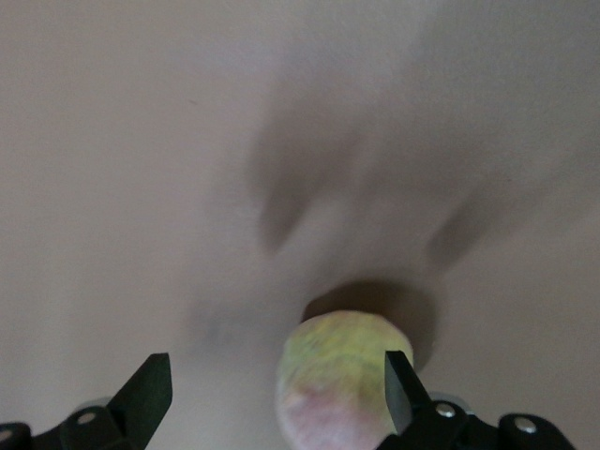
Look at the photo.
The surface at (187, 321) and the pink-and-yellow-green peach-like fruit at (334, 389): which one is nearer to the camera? The pink-and-yellow-green peach-like fruit at (334, 389).
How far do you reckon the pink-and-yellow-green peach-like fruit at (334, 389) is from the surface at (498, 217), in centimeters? 11 centimeters.
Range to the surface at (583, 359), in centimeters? 19 centimeters.
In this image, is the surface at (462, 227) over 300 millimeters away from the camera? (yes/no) No.
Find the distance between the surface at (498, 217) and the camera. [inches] 7 inches.
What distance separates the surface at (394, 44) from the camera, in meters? 0.15 meters.
